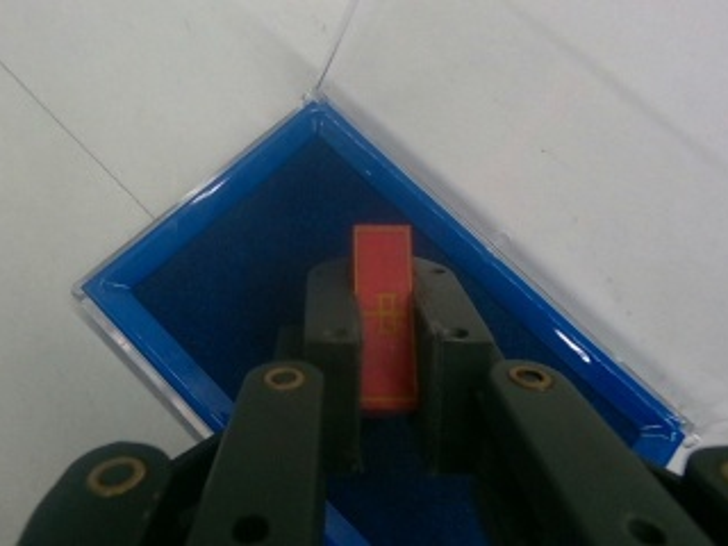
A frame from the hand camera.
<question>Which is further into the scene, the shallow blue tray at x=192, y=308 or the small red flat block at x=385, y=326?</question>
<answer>the shallow blue tray</answer>
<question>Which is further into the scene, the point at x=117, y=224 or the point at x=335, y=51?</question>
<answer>the point at x=335, y=51</answer>
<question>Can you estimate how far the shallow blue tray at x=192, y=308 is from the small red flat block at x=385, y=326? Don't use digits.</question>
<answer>fifty-five millimetres</answer>
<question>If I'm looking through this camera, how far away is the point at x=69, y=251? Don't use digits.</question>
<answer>one hundred thirty-two millimetres</answer>
